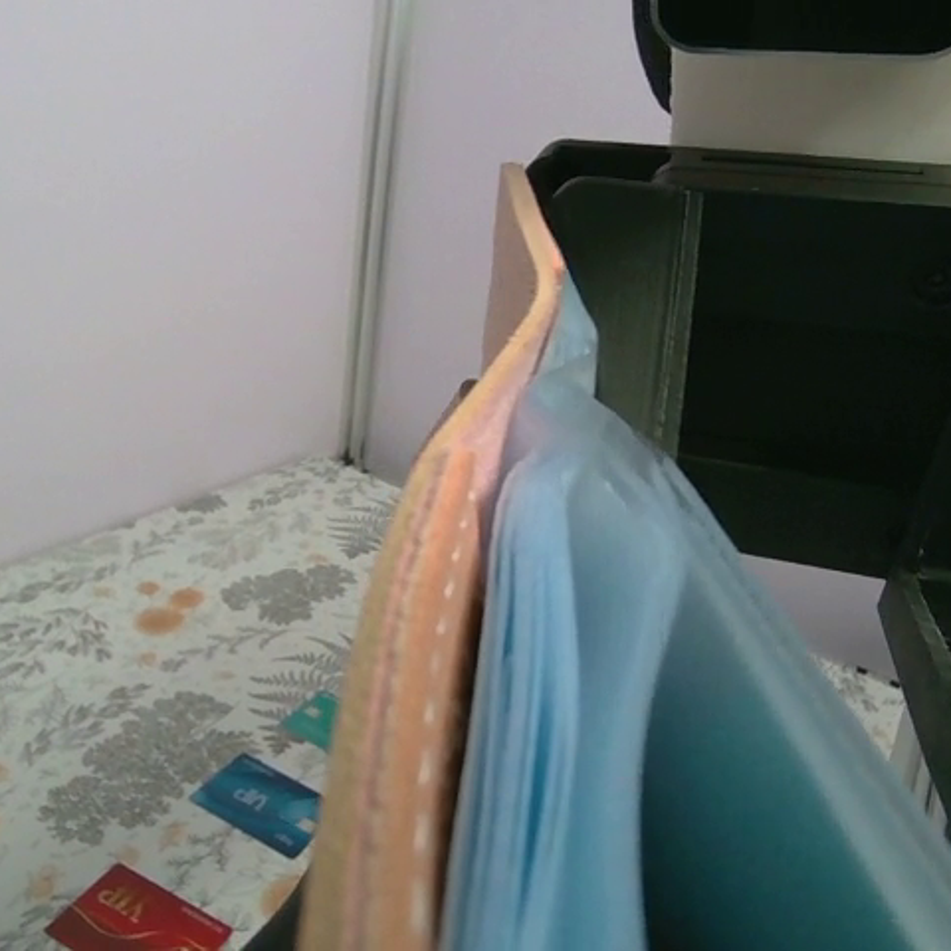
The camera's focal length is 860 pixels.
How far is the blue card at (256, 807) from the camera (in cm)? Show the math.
True size ≈ 4.4 cm
Endpoints: (243, 831), (276, 773)
Apparent size = sqrt((276 - 243)^2 + (831 - 773)^2) = 67 px
Distance from the camera = focal length * true size / apparent size = 860 * 4.4 / 67 = 56.5 cm
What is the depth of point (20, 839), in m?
0.503
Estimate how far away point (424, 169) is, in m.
0.977
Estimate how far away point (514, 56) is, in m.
0.885
